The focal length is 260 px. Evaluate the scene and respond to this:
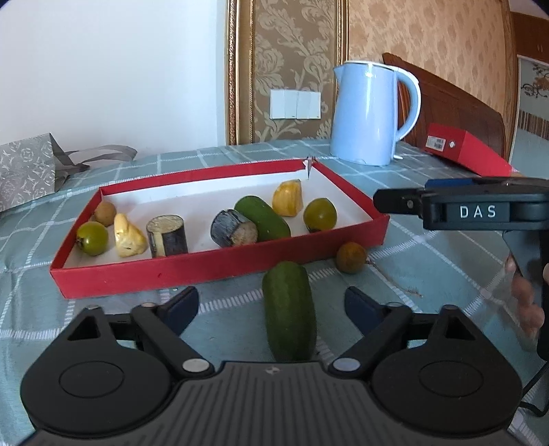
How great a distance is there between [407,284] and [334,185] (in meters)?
0.169

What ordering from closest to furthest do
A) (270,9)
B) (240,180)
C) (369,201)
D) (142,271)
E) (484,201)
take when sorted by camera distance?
(484,201), (142,271), (369,201), (240,180), (270,9)

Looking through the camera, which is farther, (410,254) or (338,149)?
(338,149)

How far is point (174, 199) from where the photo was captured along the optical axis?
1.077ft

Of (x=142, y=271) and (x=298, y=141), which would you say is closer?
(x=142, y=271)

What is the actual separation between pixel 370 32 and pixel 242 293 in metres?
1.045

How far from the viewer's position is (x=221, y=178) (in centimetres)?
35.1

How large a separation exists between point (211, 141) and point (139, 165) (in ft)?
1.032

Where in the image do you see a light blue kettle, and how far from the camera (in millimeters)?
(372,113), 481 millimeters

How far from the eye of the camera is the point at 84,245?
0.656 feet

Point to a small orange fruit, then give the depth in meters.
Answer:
(351, 257), 0.205 meters

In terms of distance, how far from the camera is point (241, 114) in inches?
25.76

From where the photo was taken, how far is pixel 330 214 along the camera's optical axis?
0.836 feet

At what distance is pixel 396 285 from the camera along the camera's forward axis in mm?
203

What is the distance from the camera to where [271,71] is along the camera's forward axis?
24.96 inches

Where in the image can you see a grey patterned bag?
[24,175]

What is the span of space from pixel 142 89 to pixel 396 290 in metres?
0.757

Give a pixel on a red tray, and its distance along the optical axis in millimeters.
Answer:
(220, 271), 196 millimeters

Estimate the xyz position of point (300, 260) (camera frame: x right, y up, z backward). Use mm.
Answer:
(25, -27, -218)

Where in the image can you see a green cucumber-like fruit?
(263, 218)

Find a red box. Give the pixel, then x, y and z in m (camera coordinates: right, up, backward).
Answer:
(468, 154), at (0.547, 0.205, -0.536)

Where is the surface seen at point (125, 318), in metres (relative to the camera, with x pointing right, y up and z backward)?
(-0.057, -0.035, -0.084)

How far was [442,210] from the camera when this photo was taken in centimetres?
12.5
